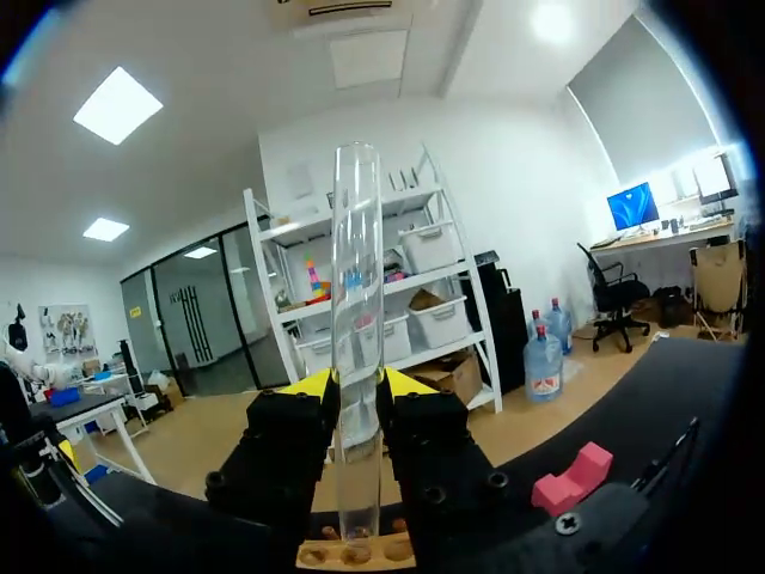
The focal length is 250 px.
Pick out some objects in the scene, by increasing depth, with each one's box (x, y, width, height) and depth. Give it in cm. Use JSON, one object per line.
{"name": "blue water bottle", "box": [524, 325, 39, 77], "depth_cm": 116.2}
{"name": "white plastic bin", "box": [295, 334, 59, 40], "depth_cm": 129.0}
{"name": "cardboard box", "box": [404, 350, 79, 55], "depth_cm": 129.1}
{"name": "white metal shelf", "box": [387, 331, 98, 40], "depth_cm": 129.3}
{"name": "white plastic bin", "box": [410, 295, 61, 53], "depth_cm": 130.0}
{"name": "white plastic bin", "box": [356, 313, 55, 52], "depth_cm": 130.0}
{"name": "white plastic bin", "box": [399, 221, 62, 53], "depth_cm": 130.8}
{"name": "white metal shelf", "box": [279, 262, 188, 62], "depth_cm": 132.7}
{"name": "white metal shelf", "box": [259, 189, 181, 59], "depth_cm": 146.9}
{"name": "blue water bottle", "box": [545, 298, 28, 57], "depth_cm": 152.5}

